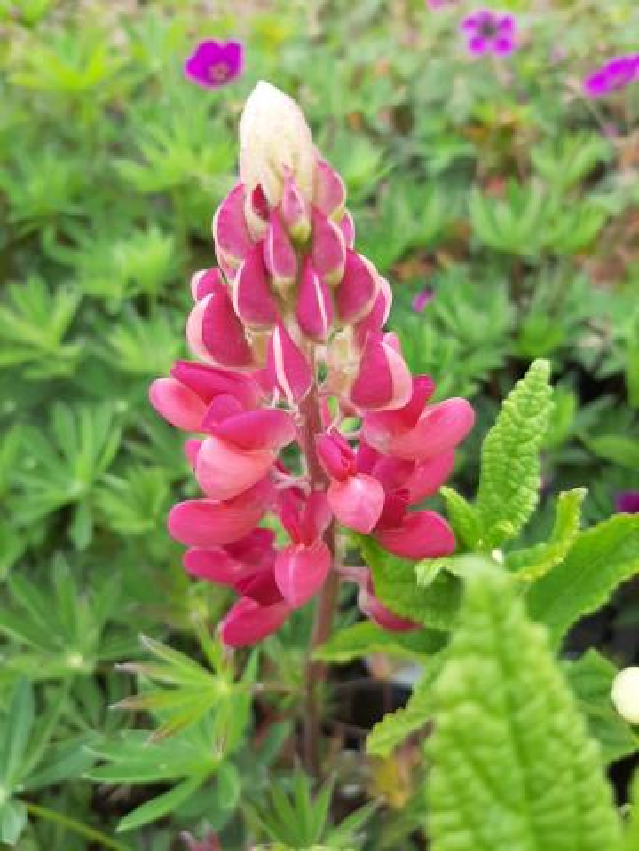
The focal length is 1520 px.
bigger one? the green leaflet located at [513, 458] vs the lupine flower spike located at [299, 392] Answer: The lupine flower spike.
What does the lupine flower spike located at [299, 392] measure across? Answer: 55 millimetres.
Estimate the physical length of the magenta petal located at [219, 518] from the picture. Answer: 19 millimetres.
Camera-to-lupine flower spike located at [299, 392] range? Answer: 264 millimetres.
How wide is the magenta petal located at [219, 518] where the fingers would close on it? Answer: 8 millimetres.
